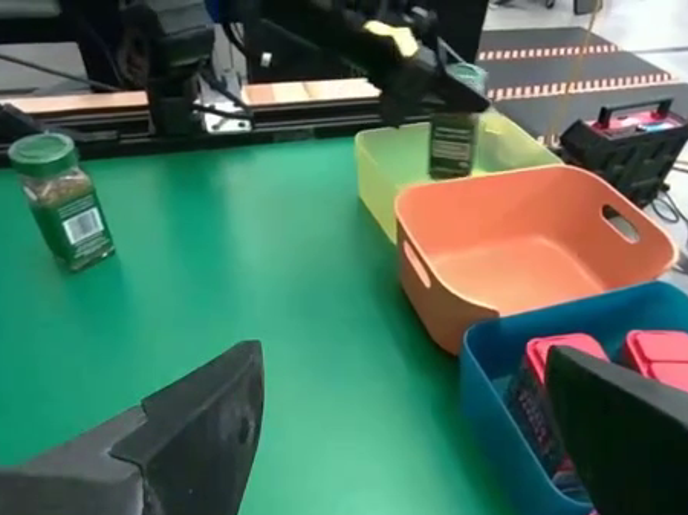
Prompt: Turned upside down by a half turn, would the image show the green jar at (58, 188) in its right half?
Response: Yes.

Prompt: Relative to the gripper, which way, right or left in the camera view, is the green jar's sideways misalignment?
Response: Left.

